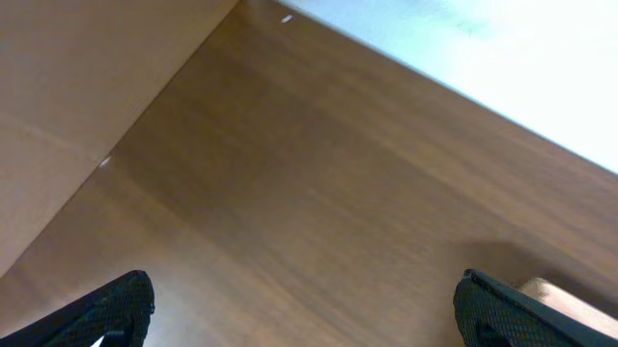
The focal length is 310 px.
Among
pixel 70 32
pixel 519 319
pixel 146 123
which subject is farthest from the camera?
pixel 146 123

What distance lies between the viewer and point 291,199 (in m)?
0.493

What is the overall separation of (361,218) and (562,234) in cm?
28.7

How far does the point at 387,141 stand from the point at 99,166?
1.608 ft

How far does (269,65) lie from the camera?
56.3 centimetres

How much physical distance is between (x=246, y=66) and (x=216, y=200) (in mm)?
249

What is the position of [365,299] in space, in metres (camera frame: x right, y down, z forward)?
(0.078, 0.178, 0.444)

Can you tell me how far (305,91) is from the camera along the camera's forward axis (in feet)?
1.779

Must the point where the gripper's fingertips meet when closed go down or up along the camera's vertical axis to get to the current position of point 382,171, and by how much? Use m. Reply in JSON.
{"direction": "up", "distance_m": 0.039}

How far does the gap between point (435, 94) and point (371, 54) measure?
0.432ft

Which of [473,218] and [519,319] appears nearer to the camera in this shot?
[519,319]

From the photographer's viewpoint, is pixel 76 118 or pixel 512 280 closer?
pixel 512 280

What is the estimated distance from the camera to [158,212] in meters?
0.505

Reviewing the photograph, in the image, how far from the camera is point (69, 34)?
16.78 inches

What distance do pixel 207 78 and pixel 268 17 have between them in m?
0.166

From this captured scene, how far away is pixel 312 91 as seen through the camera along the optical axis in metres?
0.541

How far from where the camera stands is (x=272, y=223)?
19.09 inches

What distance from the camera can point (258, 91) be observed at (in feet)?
1.804

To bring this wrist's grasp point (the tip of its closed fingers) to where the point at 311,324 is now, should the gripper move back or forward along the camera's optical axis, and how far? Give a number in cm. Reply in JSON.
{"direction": "forward", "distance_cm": 34.6}

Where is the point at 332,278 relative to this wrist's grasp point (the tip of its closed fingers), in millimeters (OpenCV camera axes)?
(33, 117, 361)

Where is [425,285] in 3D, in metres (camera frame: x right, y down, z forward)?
(0.163, 0.158, 0.442)

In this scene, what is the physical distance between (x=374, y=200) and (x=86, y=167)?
0.478m

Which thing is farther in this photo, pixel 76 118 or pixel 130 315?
pixel 76 118

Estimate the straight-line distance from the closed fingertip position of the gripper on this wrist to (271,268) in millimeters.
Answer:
390

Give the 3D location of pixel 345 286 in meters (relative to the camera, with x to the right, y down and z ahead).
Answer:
(0.050, 0.162, 0.451)

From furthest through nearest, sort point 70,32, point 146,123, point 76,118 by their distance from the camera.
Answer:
point 146,123
point 76,118
point 70,32

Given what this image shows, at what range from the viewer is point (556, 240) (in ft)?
1.459
